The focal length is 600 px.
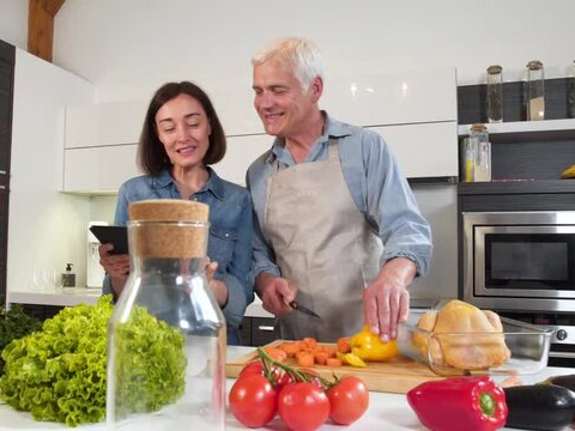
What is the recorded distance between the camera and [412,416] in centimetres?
89

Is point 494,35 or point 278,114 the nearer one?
point 278,114

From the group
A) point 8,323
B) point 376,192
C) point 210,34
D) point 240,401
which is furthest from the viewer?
point 210,34

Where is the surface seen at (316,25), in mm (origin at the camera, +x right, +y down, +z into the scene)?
(166, -1080, 3414)

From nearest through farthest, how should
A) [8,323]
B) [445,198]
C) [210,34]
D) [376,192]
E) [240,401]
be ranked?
[240,401], [8,323], [376,192], [445,198], [210,34]

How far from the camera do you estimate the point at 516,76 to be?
307cm

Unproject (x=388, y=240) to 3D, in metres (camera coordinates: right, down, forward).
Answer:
(0.26, 0.06, 1.55)

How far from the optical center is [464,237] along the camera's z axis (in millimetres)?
2702

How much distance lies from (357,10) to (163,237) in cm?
309

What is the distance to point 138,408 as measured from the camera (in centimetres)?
56

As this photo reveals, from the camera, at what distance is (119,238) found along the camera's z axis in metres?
0.97

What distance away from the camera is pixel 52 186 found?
341 cm

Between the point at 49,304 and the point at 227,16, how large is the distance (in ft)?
6.38

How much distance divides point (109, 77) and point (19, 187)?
3.42 feet

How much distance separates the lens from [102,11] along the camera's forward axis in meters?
3.85

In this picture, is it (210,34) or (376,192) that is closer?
(376,192)

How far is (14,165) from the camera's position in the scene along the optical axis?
310cm

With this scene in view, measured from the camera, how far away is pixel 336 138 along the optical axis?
178 centimetres

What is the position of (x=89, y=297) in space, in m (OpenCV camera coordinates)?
(-0.98, 0.41, 2.93)

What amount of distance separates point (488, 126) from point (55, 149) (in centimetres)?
236

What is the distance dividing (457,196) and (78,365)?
89.9 inches

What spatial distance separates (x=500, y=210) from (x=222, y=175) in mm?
1376

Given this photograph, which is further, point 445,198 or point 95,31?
point 95,31
